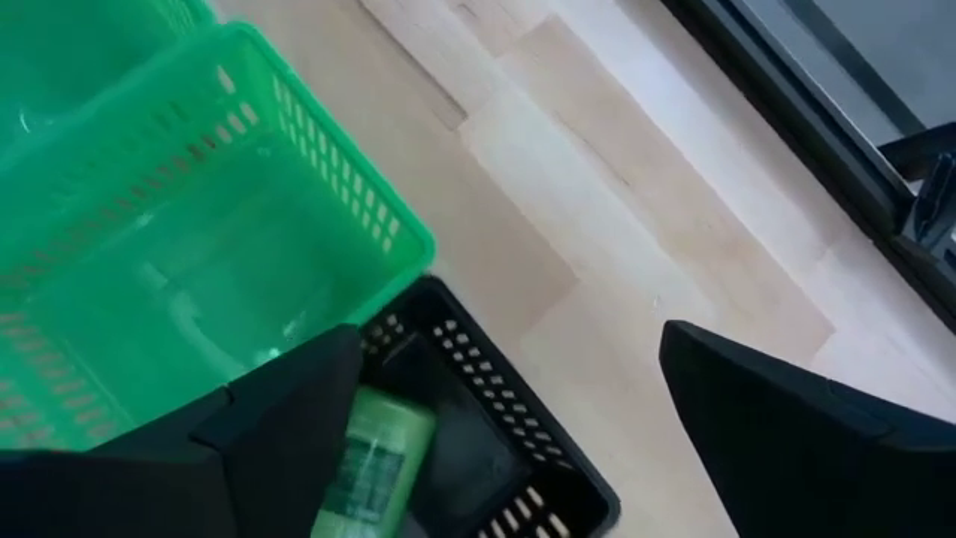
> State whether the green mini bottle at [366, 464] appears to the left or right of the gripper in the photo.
Left
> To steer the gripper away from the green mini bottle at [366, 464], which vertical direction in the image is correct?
Up
